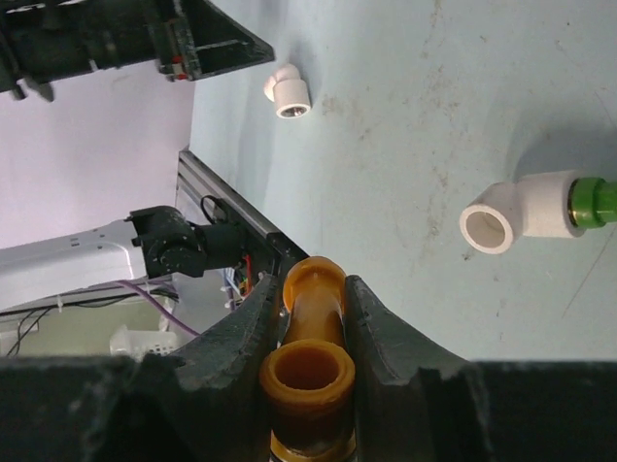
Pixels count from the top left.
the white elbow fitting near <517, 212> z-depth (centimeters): 23.0
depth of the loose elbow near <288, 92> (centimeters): 44.2
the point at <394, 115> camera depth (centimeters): 35.5
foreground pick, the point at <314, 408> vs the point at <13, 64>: point at <314, 408>
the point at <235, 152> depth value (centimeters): 61.6
